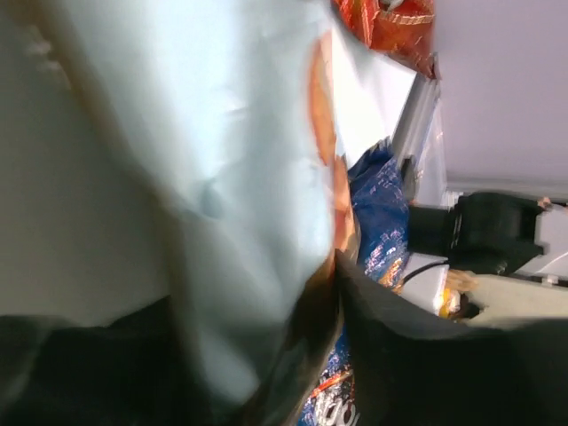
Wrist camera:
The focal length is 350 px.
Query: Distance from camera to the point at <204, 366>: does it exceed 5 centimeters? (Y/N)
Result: Y
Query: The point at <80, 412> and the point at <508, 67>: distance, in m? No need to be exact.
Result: Estimated: 0.66 meters.
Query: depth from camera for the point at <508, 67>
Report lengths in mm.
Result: Close to 534 millimeters.
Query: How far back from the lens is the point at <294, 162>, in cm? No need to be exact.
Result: 12 centimeters from the camera.
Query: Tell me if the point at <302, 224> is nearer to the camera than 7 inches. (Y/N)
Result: Y
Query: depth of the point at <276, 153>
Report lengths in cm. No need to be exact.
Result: Its depth is about 11 centimeters.
